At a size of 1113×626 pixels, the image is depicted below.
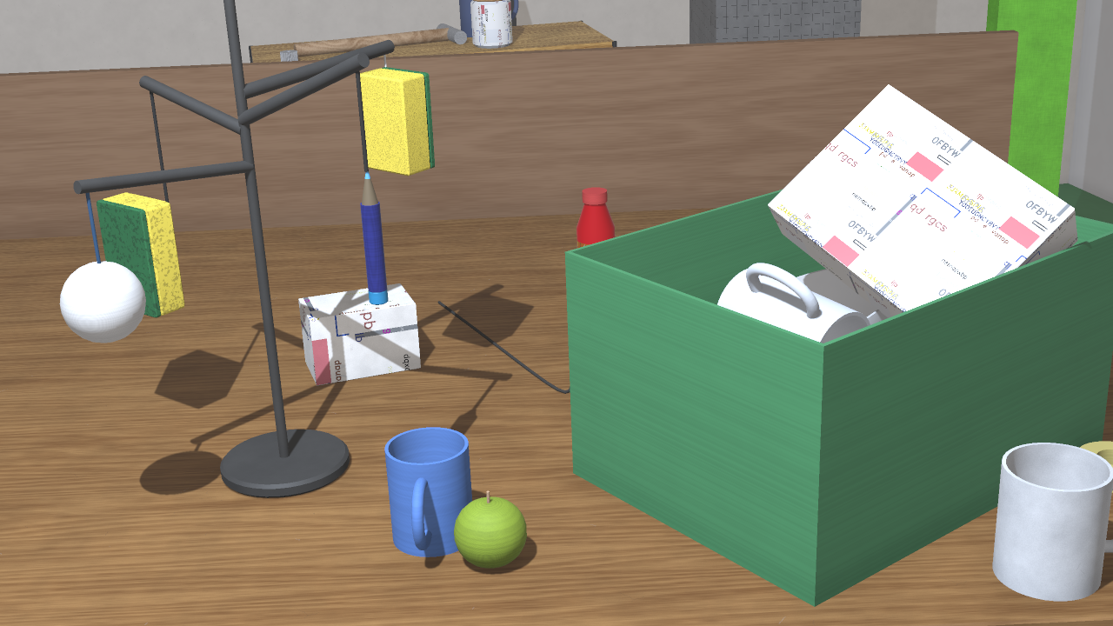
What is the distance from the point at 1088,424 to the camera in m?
1.265

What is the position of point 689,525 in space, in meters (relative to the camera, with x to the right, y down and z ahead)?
(0.114, 0.181, 1.167)

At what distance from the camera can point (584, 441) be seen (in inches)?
49.61

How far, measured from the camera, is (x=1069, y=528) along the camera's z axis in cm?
103.8

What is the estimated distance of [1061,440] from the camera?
4.071 feet

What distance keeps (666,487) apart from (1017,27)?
1911 millimetres

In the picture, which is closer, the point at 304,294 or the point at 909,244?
the point at 909,244

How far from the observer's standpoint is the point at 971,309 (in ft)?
3.589

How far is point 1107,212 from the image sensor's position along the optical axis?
16.059ft

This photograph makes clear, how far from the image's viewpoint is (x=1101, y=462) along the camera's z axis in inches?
42.24

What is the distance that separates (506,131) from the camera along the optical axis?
201.9cm

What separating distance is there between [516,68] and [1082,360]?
39.67 inches

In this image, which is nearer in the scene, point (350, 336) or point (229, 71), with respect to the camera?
point (350, 336)

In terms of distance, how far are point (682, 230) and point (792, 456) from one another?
315 mm

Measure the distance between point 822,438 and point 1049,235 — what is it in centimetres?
29.5

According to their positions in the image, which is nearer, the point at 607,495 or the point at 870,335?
the point at 870,335

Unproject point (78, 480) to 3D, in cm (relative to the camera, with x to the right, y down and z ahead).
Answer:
(-45.9, 16.1, 131.3)
